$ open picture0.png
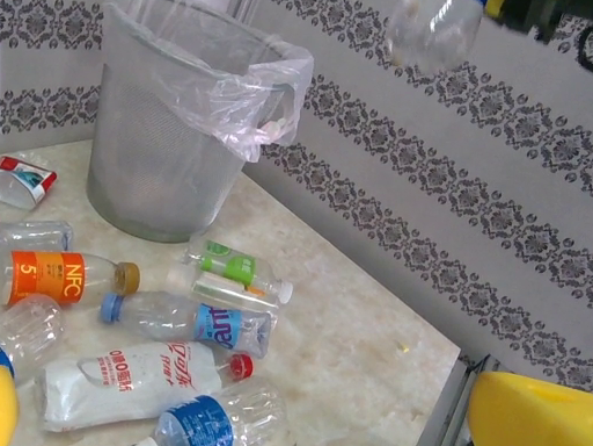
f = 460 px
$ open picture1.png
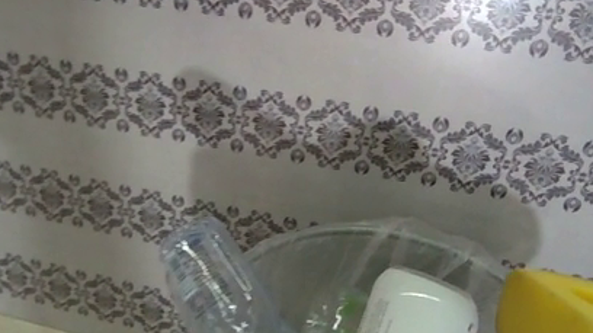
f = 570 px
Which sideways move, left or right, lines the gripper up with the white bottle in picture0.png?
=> Left.
